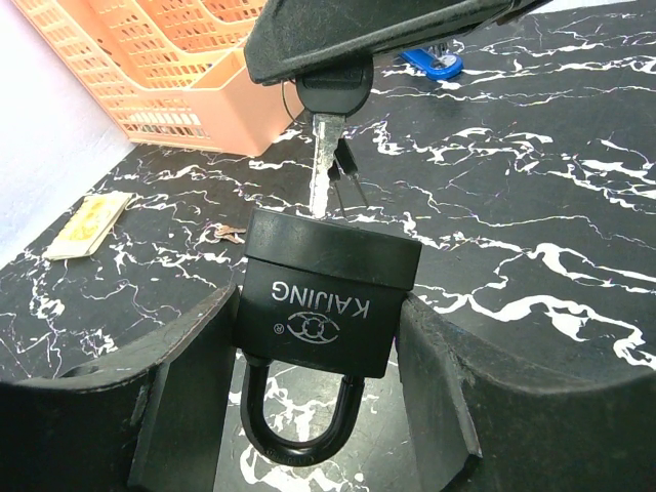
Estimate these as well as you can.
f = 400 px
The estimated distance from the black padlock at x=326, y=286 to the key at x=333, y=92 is 2.6 inches.
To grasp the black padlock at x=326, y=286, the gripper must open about 2.0 inches.
